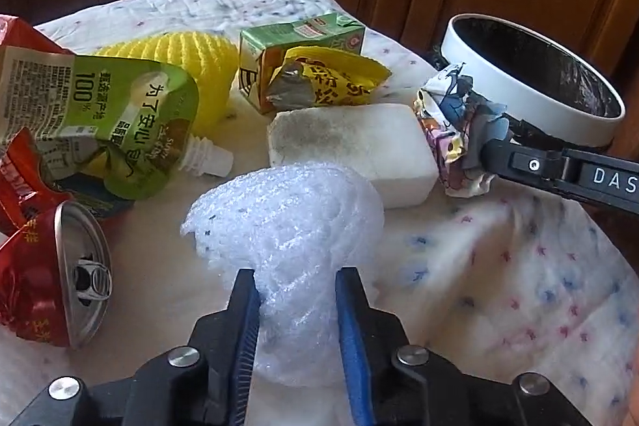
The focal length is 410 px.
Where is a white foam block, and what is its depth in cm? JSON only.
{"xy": [379, 140], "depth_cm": 19.9}
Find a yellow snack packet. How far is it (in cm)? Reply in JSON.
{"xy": [310, 75], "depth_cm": 21.4}
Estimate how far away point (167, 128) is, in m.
0.188
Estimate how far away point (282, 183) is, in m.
0.142
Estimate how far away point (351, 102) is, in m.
0.220
